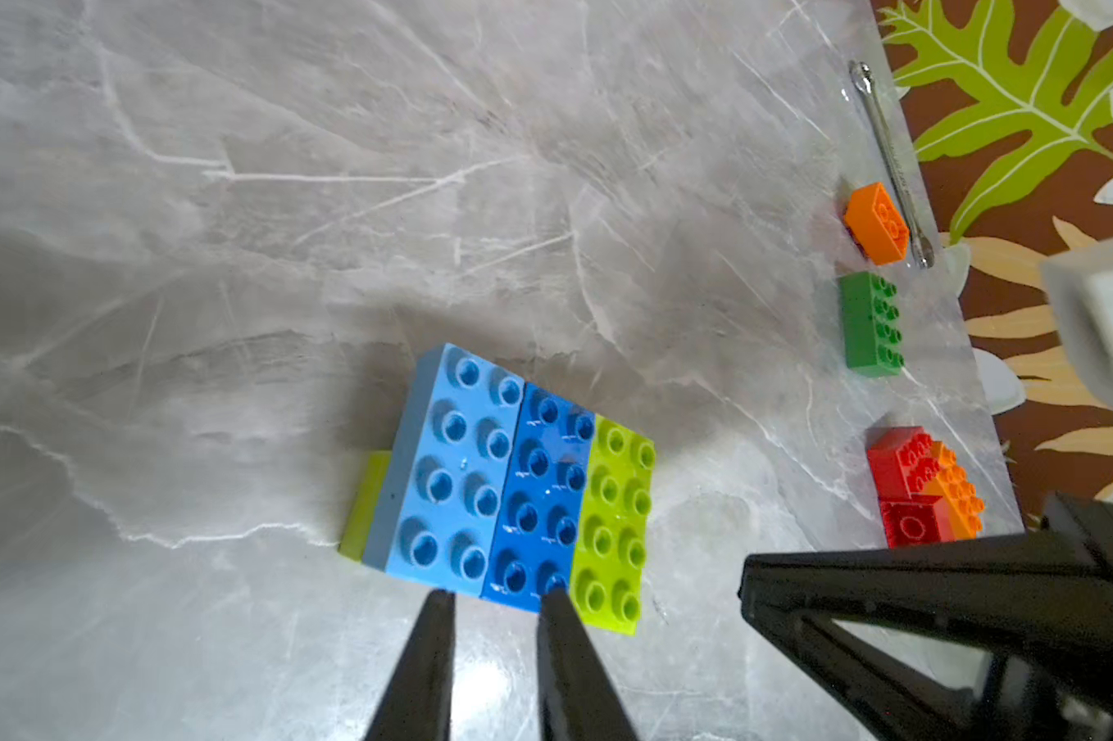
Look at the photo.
State whether the orange brick at (871, 219) lies to the right or left of the blue brick at (429, 539) as seen in the image.
A. left
B. right
B
Tell me whether the blue brick at (429, 539) needs to go down or up in the image to reach the orange brick at (871, 219).
A. up
B. down
A
For the green brick at (871, 337) to end up at the blue brick at (429, 539), does it shift right or left?
A. right
B. left
B
Would a 8 centimeters gap between the fingers be too small for the blue brick at (429, 539)?
A. Yes
B. No
B
which direction in depth does the green brick at (871, 337) travel to get to the blue brick at (429, 539): farther from the camera or closer to it?
A. farther
B. closer
B
The blue brick at (429, 539) is the goal; which way does the orange brick at (871, 219) move relative to the camera: farther or closer?
A. closer
B. farther
A
If you start at the blue brick at (429, 539) and move toward the green brick at (871, 337) in the picture, do you go down or up?
A. down
B. up
B
